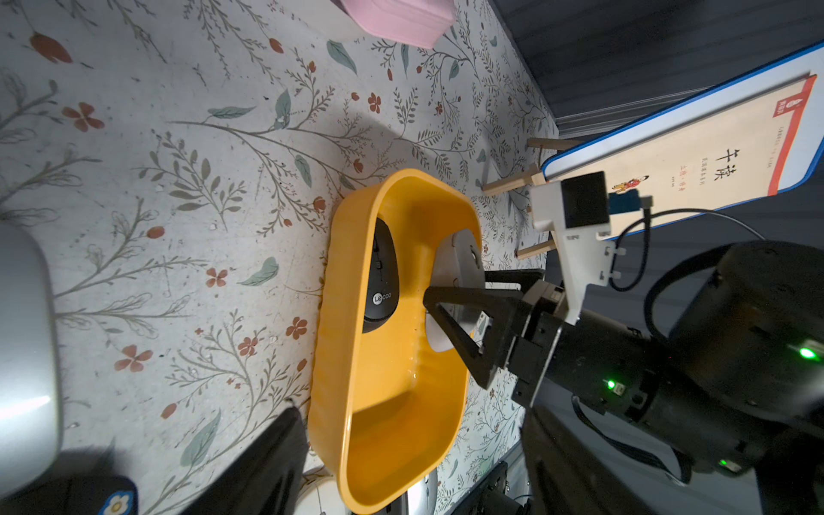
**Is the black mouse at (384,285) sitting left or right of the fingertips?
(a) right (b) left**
(b) left

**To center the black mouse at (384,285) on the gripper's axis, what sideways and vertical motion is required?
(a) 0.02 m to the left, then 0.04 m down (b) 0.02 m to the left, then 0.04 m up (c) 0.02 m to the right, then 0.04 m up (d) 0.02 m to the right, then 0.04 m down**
(a) 0.02 m to the left, then 0.04 m down

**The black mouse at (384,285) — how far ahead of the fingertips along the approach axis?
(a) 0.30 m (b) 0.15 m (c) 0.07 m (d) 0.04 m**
(b) 0.15 m

